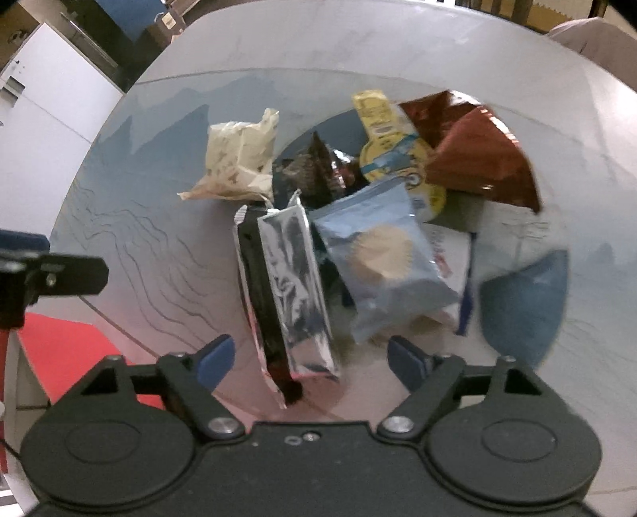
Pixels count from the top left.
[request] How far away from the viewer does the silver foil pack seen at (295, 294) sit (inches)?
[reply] I'd estimate 6 in.
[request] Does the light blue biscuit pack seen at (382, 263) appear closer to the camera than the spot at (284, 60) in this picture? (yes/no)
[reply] Yes
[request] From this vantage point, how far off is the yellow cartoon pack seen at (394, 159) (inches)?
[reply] It's roughly 7 in from the lens.
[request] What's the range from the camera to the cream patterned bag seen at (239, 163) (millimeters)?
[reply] About 180 mm from the camera.
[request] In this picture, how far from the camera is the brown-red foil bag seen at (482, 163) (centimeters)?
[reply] 13 cm.
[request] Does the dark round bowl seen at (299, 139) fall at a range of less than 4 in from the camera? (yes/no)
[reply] No
